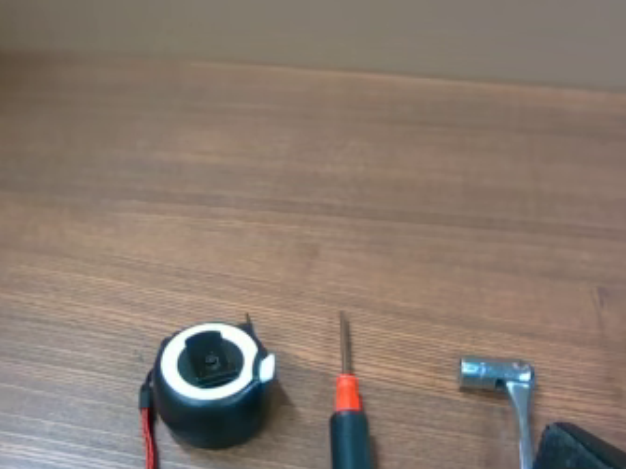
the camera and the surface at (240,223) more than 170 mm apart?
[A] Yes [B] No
A
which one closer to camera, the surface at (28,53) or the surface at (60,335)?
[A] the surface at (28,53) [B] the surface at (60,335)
B
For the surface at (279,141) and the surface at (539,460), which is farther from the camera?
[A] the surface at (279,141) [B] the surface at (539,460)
A
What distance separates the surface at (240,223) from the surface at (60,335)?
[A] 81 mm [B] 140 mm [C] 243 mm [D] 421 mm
B
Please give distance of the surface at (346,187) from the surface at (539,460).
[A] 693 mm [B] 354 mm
B
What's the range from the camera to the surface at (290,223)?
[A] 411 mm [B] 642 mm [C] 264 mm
A
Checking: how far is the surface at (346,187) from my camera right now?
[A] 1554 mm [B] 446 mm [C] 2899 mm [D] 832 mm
B
